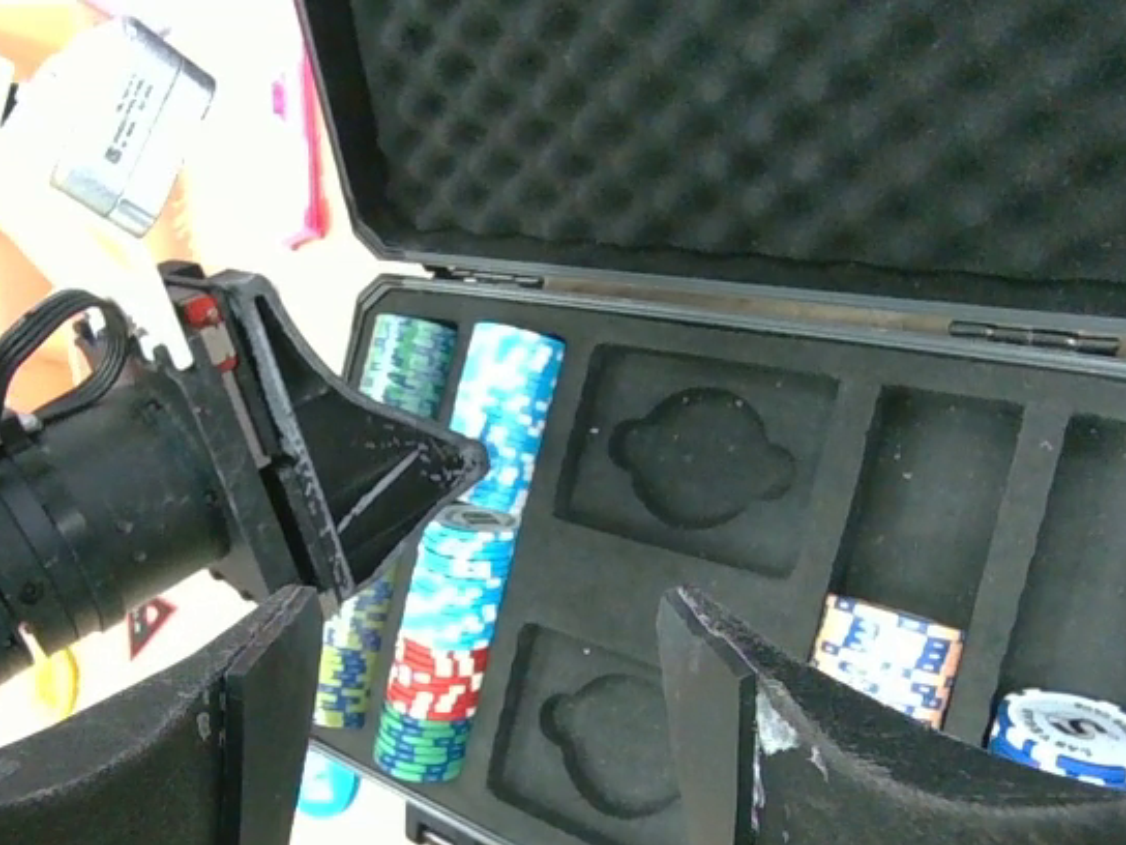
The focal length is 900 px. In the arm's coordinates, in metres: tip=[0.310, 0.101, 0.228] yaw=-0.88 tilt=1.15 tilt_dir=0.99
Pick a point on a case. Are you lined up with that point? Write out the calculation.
Case: pixel (1027, 191)
Where the gripper would land if lowered vertically: (779, 627)
Gap right in the picture ≈ 0.081 m
Gap up in the picture ≈ 0.120 m
Picture right, in the arm's axes = (cos(yaw), sin(yaw)) = (cos(-0.88), sin(-0.88)) = (0.637, -0.771)
Picture up, in the arm's axes = (-sin(yaw), cos(yaw)) = (0.771, 0.637)
Move = gap right * picture right + gap up * picture up = 0.081 * (0.637, -0.771) + 0.120 * (0.771, 0.637) = (0.144, 0.014) m
Target = tip + move = (0.310, 0.101) + (0.144, 0.014) = (0.454, 0.115) m
Length of the move = sqrt(0.144^2 + 0.014^2) = 0.145 m
Lined up (within 0.02 m)? 0.145 >= 0.02, so no
